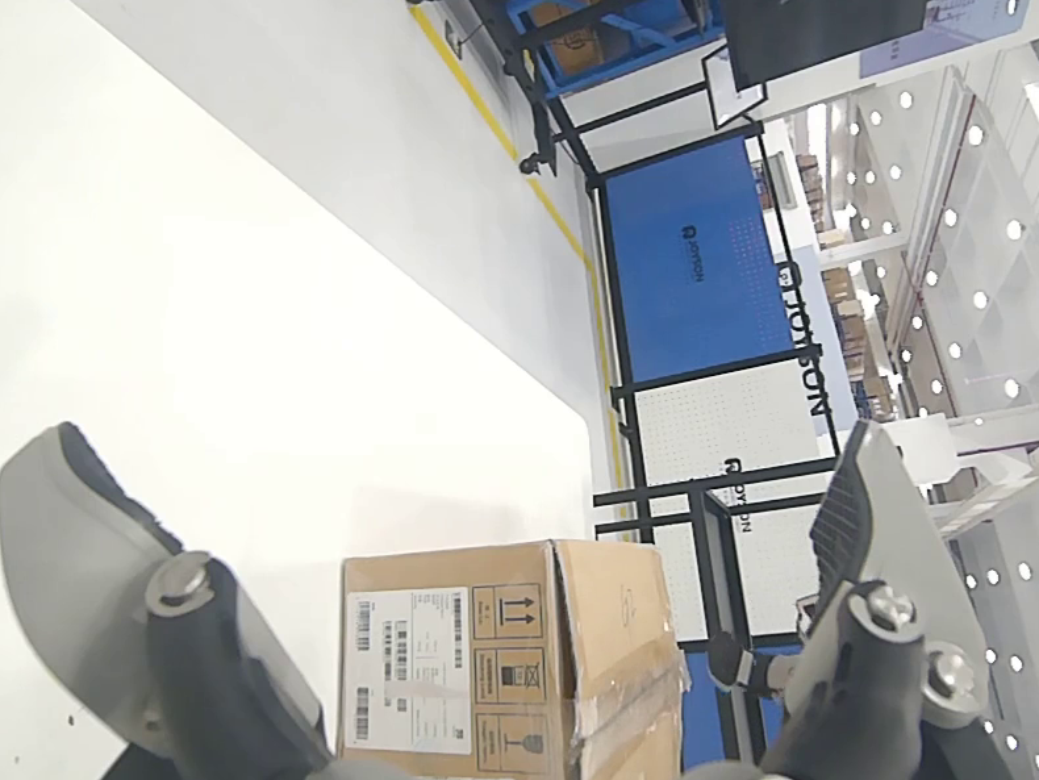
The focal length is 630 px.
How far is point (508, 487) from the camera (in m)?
0.729
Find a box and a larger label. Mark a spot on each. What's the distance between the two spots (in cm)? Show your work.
Box: pixel (522, 679), depth: about 37.7 cm
Larger label: pixel (405, 639), depth: about 40.6 cm
Offset in the image plane: about 7.8 cm
Depth offset = 40.6 - 37.7 = 2.9 cm
Straight-line distance = sqrt(offset in the image plane^2 + depth offset^2) = sqrt(7.8^2 + 2.9^2) = 8.3 cm
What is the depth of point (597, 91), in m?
3.571
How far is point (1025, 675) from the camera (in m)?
5.494
